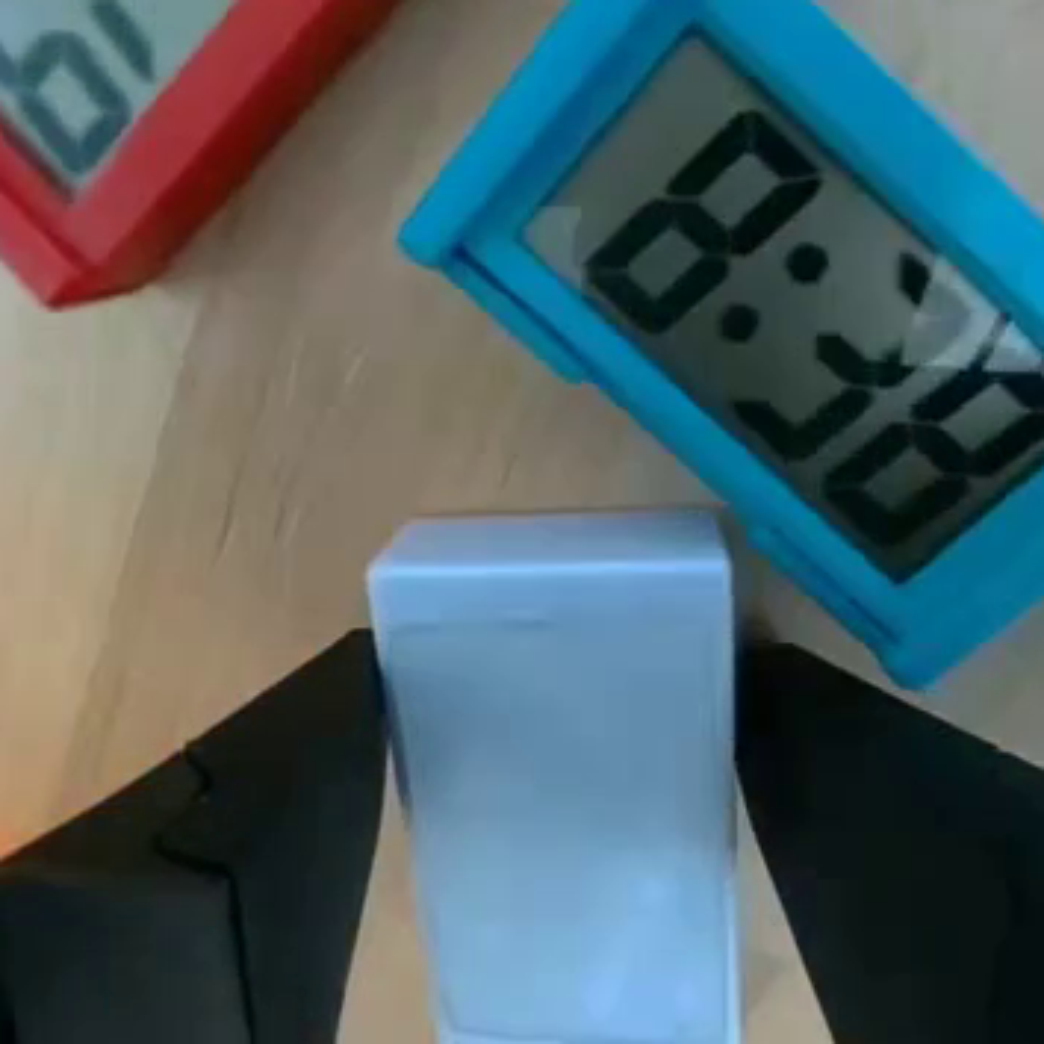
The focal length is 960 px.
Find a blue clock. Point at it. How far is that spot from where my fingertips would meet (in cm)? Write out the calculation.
Where the fingertips would meet: at (575, 669), depth ~ 10.9 cm
Blue clock: at (827, 370), depth ~ 7.4 cm
Ahead = object depth - fingertip depth = 7.4 - 10.9 = -3.5 cm
Right of the fingertips ~ 1.6 cm
Down from the fingertips ~ -2.9 cm
Distance = sqrt(ahead**2 + right**2 + down**2) = sqrt((-3.5)**2 + 1.6**2 + (-2.9)**2) = 4.8 cm
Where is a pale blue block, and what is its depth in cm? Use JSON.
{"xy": [552, 753], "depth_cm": 8.8}
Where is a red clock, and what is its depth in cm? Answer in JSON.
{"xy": [78, 104], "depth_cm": 7.7}
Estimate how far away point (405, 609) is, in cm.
8.6
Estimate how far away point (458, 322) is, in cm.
8.7
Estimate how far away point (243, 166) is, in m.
0.084
